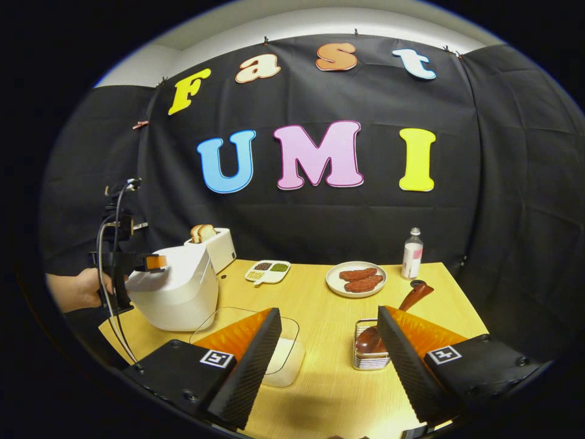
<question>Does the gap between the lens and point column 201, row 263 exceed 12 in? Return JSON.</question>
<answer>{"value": true}</answer>
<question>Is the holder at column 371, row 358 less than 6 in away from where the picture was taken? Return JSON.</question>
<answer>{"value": false}</answer>
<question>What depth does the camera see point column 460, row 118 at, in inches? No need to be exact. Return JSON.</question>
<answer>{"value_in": 21}</answer>
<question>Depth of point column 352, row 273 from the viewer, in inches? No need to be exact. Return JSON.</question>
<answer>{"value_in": 25}</answer>
